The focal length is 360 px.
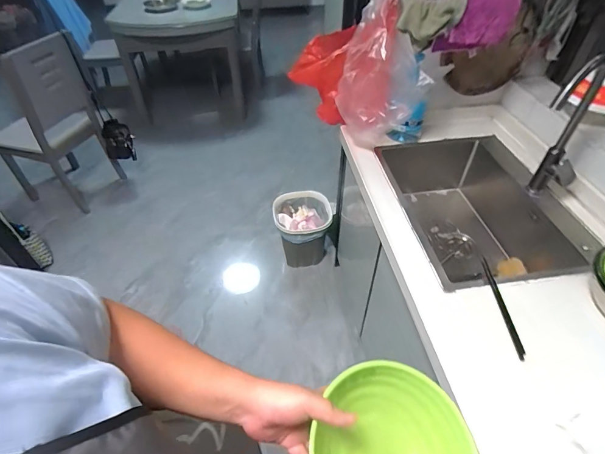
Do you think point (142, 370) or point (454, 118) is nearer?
point (142, 370)

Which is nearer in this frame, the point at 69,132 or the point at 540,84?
the point at 540,84

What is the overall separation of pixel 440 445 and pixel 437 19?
932mm

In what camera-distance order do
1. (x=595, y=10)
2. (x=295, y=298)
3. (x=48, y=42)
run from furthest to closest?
(x=48, y=42) → (x=295, y=298) → (x=595, y=10)

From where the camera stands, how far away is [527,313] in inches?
29.58

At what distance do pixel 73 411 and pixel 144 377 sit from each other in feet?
0.62

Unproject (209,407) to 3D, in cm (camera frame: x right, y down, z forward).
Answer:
(-10.5, 20.3, 40.4)

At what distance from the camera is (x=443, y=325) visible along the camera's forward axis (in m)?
0.78

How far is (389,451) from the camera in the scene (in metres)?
0.45

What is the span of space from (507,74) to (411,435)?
1.18m

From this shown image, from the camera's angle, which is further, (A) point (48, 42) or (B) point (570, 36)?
(A) point (48, 42)

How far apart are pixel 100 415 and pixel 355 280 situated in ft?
5.24

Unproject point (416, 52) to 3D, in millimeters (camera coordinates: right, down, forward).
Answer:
(321, -490, 1008)

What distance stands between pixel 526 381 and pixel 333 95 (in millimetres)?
935

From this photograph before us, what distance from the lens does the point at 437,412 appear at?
446 millimetres

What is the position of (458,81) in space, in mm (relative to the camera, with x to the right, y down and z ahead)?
(498, -465, 1150)

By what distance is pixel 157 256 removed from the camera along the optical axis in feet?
6.85

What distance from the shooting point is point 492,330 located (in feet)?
2.41

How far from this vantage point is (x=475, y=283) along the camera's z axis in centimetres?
83.0

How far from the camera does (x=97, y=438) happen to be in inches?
8.27

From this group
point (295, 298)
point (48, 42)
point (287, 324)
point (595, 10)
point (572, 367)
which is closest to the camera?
point (572, 367)

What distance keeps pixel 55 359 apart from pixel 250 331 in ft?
4.82

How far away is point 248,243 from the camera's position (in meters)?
2.01
